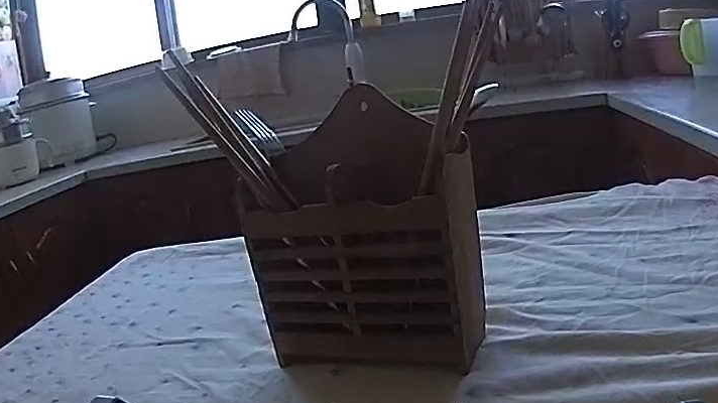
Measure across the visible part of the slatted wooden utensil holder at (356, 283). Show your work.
Real size ≈ 18.9 cm
Edges: (344, 94), (374, 363)
Size in the image = √((374 - 344)² + (363 - 94)²) = 271 px
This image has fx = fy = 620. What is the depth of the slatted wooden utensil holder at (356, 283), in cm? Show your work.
Depth = focal length × real size / size in the image = 620 × 18.9 / 271 = 43.2 cm
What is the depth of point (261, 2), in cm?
219.1
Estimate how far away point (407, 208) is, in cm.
37.0
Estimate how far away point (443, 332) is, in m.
0.389
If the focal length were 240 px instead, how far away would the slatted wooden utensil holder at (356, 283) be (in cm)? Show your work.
Depth = focal length × real size / size in the image = 240 × 18.9 / 271 = 16.7 cm
